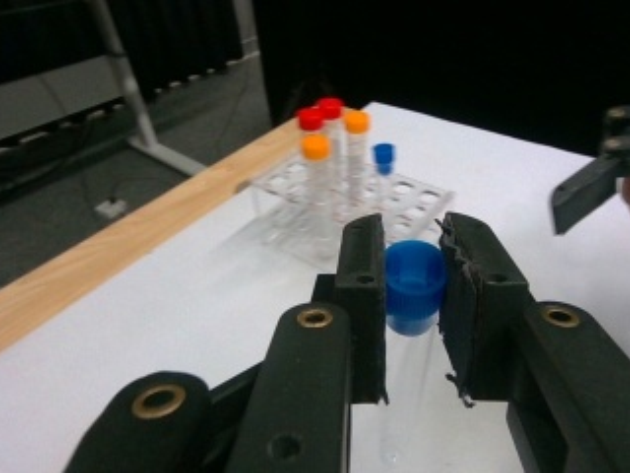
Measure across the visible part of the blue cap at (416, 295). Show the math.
Actual size ≈ 2.1 cm
Endpoints: (416, 241), (416, 334)
Apparent size = 334 - 241 = 93 px
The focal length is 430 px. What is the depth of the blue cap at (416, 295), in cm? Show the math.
Depth = focal length * actual size / apparent size = 430 * 2.1 / 93 = 9.7 cm
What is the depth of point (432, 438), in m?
0.269
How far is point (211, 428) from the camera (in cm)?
6.0
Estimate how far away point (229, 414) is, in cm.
6.5
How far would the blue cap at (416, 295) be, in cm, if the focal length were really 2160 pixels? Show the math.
Depth = focal length * actual size / apparent size = 2160 * 2.1 / 93 = 48.8 cm
